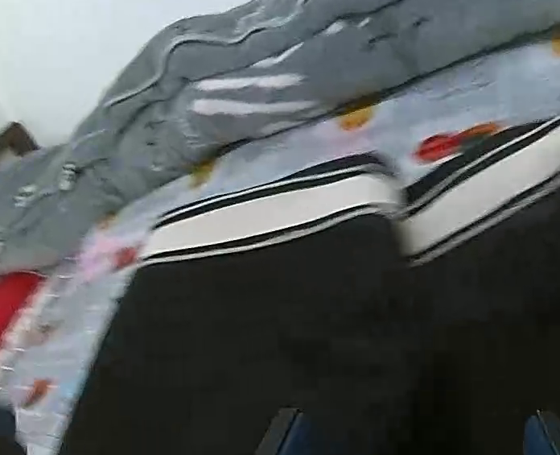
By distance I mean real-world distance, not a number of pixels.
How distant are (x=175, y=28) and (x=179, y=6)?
262 mm

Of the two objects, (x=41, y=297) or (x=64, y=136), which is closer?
(x=41, y=297)

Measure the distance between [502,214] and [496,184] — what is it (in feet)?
0.089

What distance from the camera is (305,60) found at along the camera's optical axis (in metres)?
0.529

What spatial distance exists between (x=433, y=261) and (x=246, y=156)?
430 mm

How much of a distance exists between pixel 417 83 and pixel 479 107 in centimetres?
9.7

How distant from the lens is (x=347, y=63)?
50.4cm

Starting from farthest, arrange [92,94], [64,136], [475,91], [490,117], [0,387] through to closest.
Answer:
1. [64,136]
2. [92,94]
3. [0,387]
4. [475,91]
5. [490,117]

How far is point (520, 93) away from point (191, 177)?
460mm

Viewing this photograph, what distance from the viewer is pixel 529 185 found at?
0.728ft

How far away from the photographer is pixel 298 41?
54.5 centimetres

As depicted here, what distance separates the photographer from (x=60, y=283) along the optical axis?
83.7 cm

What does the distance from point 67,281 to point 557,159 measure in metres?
0.793

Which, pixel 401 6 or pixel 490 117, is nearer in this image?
pixel 490 117

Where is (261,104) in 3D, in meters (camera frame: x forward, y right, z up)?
(0.574, -0.026, 0.143)

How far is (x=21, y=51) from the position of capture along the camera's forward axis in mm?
1162

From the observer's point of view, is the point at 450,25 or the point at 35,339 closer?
the point at 450,25

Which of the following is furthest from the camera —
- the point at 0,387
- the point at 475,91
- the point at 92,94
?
the point at 92,94

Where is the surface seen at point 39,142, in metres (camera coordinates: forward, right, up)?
(1.356, -0.735, 0.265)

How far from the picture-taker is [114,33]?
3.331 ft

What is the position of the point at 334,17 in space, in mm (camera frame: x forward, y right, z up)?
(510, 47, 230)

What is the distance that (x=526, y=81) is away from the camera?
0.408 metres

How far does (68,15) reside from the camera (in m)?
1.032
